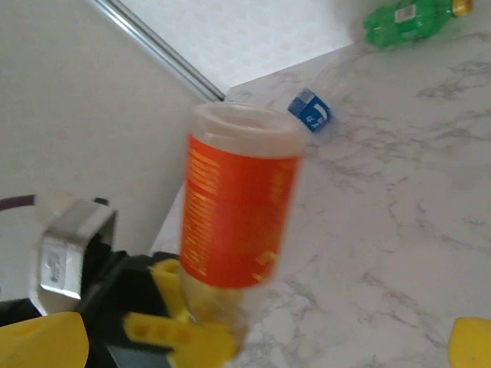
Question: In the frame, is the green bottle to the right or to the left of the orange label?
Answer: Right

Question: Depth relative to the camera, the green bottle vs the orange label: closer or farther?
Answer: Farther

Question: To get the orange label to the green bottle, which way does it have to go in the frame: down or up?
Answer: Up

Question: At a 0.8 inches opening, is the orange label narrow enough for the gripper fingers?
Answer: No

